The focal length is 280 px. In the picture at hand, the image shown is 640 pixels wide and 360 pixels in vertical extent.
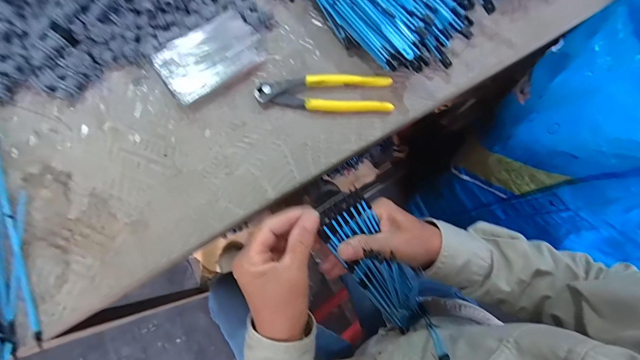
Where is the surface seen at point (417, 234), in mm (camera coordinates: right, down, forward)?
(98, 54, 284)

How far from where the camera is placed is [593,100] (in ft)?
1.23

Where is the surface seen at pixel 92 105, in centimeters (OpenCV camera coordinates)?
(-28.7, -9.4, 35.7)

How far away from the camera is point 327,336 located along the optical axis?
20.17 inches

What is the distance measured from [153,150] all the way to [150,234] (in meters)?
0.10

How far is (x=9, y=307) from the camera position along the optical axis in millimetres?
284

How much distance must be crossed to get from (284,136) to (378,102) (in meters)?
0.12

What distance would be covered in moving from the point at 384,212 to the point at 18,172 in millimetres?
420

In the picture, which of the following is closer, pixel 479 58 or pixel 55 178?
pixel 55 178

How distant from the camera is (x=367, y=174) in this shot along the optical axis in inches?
38.18

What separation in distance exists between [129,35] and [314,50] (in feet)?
0.78

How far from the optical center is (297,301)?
23.7cm

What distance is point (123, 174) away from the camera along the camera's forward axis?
330 mm

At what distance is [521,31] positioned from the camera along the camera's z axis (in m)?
0.38

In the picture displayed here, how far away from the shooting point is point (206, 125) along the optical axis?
350 millimetres

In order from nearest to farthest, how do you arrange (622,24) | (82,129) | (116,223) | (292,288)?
(292,288) → (116,223) → (82,129) → (622,24)

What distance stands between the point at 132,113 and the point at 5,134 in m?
0.15

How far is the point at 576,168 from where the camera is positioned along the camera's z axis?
407 mm

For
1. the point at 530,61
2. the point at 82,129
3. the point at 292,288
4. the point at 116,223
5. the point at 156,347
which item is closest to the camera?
the point at 292,288

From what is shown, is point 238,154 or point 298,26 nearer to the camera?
point 238,154

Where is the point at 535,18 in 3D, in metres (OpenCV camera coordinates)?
(0.292, -0.220, 0.384)

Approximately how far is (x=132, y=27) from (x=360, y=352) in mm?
550

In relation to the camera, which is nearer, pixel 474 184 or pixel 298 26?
pixel 298 26
